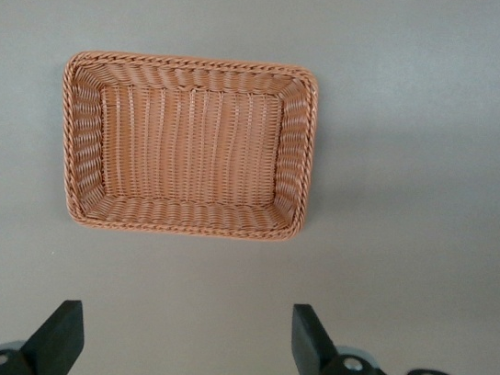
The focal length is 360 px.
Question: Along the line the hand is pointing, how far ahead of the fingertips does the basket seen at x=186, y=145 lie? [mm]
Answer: Only counting the approach direction, the basket seen at x=186, y=145 is forward of the fingertip plane by 396 millimetres.

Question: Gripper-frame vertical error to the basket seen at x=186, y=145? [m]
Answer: For the arm to point straight at the basket seen at x=186, y=145, its up/down shift in the tool frame is 0.094 metres up.

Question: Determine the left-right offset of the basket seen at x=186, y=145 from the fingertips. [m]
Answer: Centering the tool tip on the basket seen at x=186, y=145 calls for a sideways translation of 0.028 metres to the left.

